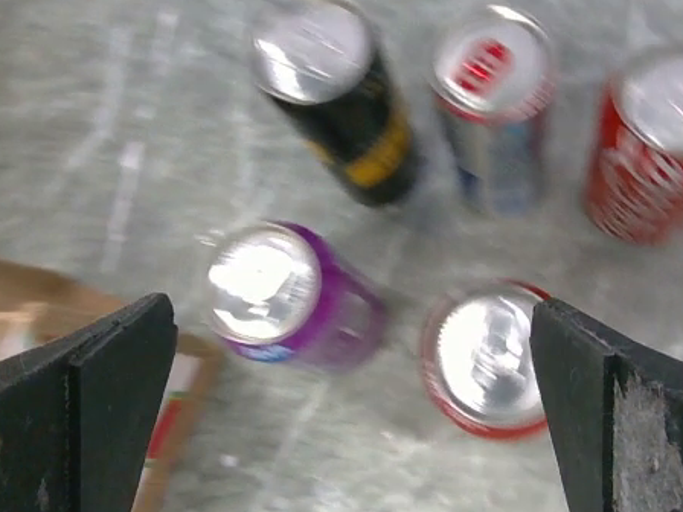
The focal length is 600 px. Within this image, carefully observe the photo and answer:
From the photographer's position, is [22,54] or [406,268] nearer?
[406,268]

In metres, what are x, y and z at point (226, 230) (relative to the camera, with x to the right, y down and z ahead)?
(-0.077, -0.017, 0.409)

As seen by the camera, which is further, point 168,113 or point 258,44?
point 168,113

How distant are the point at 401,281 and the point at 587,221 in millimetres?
116

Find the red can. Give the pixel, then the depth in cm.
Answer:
(670, 142), 23.2 cm

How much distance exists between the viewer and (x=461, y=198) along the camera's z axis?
36.9cm

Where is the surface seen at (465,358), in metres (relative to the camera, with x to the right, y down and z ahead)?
(0.048, 0.040, 0.231)

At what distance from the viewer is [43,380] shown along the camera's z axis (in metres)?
0.093

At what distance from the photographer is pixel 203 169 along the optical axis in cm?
42.8

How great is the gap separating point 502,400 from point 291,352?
0.305 ft

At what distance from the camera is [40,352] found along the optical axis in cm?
10.6

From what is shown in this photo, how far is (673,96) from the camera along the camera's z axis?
0.236 metres

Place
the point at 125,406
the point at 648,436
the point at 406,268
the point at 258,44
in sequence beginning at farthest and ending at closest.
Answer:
the point at 406,268 > the point at 258,44 > the point at 125,406 > the point at 648,436

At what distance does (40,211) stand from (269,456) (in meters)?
0.256

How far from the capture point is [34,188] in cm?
46.5

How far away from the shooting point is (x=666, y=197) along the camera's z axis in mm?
254

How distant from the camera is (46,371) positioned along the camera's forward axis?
95mm

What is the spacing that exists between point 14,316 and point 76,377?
0.581ft
